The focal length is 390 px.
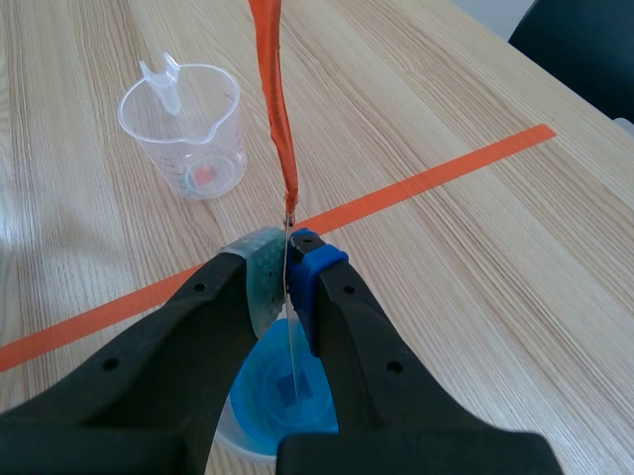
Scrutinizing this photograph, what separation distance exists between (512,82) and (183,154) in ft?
1.17

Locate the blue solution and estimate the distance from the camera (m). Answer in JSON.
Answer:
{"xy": [282, 397], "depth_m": 0.251}

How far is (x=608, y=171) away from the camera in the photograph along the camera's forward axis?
351 millimetres

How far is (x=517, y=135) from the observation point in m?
0.38

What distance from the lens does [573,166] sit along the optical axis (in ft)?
1.17

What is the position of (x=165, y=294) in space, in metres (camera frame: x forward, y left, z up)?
(0.306, 0.125, -0.047)

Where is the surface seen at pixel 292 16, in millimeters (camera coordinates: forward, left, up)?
(511, 41, 292)

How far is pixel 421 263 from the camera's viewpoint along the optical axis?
310 millimetres

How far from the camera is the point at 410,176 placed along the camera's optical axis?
35.8 cm

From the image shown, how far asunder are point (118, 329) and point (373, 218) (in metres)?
0.22

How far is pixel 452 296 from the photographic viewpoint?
0.966 ft

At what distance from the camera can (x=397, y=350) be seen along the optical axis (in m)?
0.07

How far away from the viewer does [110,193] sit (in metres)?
0.36

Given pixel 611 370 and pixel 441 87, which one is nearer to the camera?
pixel 611 370

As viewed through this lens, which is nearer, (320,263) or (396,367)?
(396,367)

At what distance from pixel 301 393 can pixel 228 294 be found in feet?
0.60

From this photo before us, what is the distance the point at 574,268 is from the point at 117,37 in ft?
1.93
